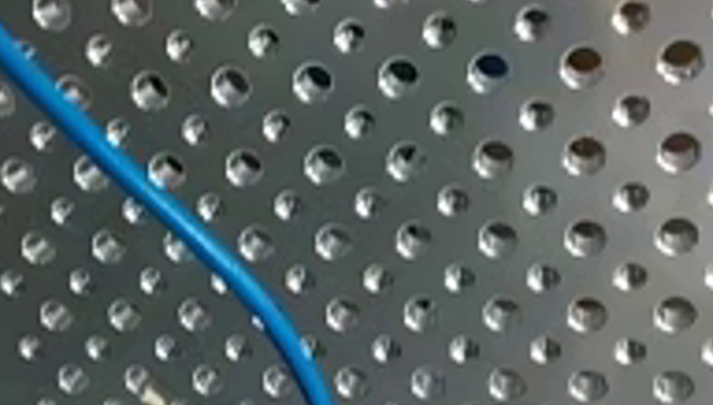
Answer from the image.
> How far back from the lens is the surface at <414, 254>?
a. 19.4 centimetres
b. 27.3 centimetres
b
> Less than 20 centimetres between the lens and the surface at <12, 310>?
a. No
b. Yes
a
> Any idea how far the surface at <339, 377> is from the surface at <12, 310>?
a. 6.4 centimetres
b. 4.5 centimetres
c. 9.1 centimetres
c
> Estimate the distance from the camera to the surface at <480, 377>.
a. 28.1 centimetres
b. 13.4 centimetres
a
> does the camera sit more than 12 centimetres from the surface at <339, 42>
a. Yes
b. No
a
